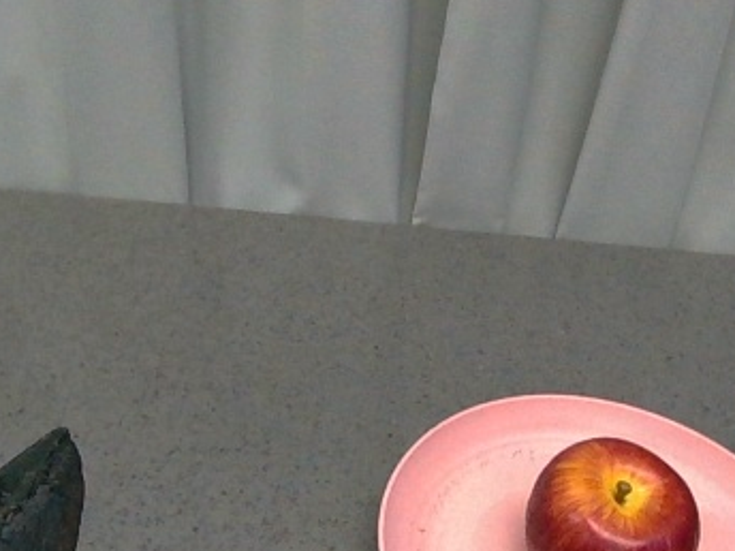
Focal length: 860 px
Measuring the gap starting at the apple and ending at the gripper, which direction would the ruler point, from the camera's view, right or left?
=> left
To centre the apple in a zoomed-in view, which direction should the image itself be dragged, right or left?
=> left
